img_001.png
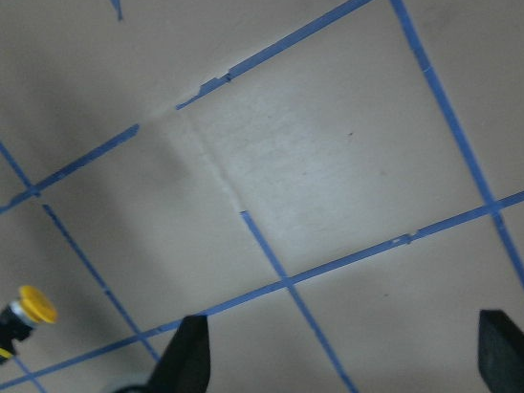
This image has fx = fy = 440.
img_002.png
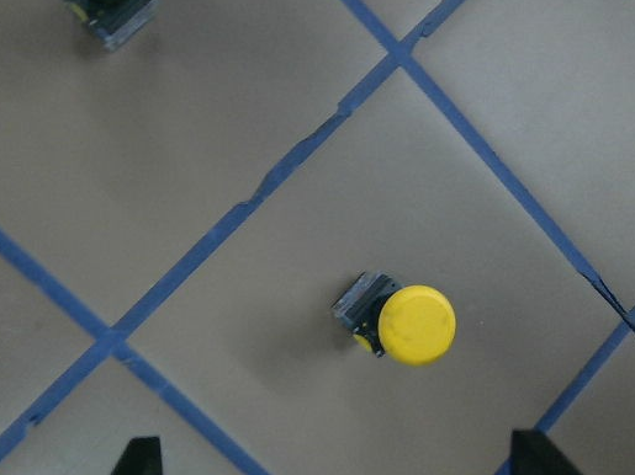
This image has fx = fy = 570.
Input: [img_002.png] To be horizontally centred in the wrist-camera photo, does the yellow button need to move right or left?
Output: left
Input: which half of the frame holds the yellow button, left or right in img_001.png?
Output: left
